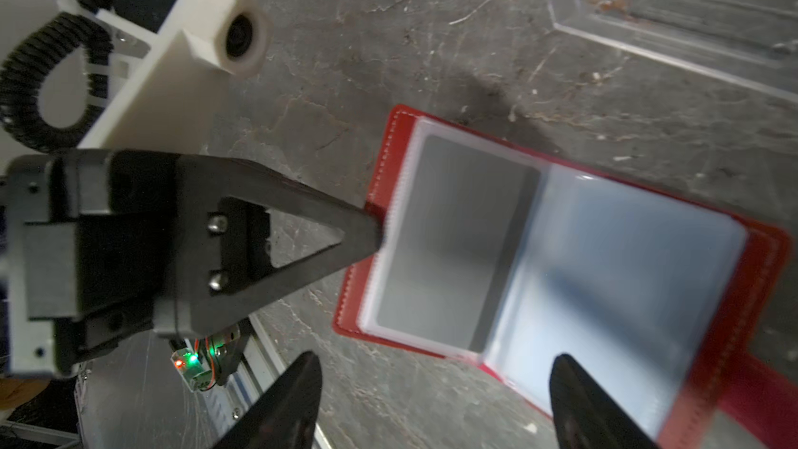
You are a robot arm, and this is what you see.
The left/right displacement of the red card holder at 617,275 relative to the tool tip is 7.2 cm right.
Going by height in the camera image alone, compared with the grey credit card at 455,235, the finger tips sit lower.
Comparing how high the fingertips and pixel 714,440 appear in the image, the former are higher.
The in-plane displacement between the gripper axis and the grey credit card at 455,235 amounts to 0.9 cm right and 0.4 cm up.
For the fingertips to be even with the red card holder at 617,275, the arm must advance 3.5 cm.
